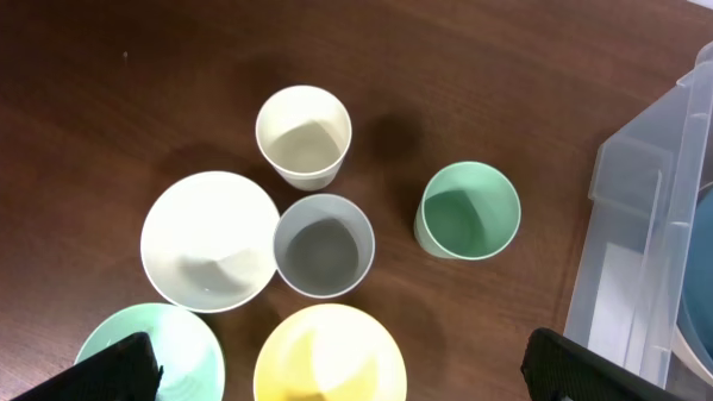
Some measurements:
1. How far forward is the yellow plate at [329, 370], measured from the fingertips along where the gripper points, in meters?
It's 0.180 m.
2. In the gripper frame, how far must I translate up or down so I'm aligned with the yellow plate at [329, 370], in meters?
It's 0.206 m down.
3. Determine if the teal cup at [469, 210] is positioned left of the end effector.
Nope
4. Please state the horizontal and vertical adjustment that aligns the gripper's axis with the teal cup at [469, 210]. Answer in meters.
It's 0.120 m right and 0.086 m down in the gripper's frame.
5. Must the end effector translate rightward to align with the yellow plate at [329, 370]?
Nope
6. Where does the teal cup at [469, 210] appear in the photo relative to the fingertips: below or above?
In the photo, the teal cup at [469, 210] is above the fingertips.
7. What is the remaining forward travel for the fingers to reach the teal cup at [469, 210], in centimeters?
26.6 cm or so.
